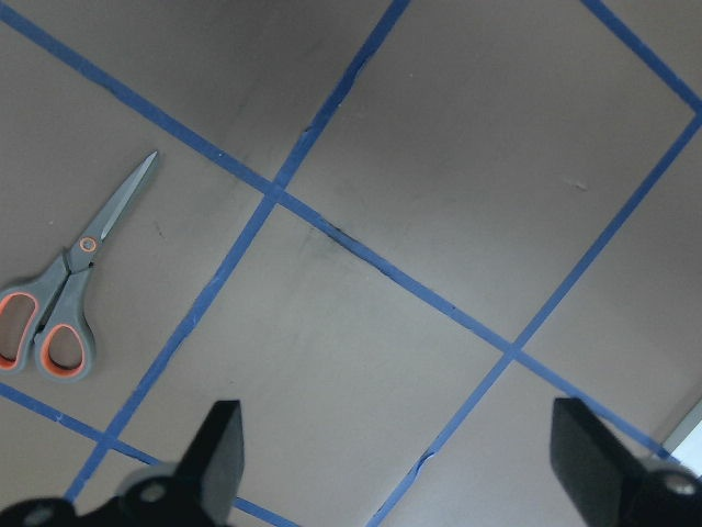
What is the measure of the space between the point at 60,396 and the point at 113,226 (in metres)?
0.140

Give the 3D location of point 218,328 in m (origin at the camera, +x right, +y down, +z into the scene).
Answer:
(-0.103, 0.050, 0.382)

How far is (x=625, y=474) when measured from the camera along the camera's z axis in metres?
0.100

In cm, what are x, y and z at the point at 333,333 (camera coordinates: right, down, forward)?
(-1.7, 5.5, 39.0)

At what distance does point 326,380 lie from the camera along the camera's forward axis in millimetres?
399

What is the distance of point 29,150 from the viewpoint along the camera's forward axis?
344 mm

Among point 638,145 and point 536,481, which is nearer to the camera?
point 638,145

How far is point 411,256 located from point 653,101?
21.6 centimetres

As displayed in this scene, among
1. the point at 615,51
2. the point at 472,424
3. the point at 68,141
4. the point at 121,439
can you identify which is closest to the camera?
the point at 68,141

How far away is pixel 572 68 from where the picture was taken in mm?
368

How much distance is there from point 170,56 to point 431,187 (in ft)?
0.658

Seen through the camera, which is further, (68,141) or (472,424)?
(472,424)

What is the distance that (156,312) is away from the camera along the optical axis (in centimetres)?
37.7

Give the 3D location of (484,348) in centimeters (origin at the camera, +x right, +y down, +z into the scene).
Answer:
(10.4, 7.0, 41.1)

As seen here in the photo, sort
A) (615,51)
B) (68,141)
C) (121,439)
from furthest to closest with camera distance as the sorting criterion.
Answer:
(121,439) → (615,51) → (68,141)

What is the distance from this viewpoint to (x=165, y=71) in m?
0.339

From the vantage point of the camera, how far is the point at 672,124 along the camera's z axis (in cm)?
38.8

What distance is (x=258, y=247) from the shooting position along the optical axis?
36.9cm

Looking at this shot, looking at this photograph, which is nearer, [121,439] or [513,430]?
[121,439]

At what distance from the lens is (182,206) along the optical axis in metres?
0.361

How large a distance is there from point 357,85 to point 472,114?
0.086m

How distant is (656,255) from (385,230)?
226mm
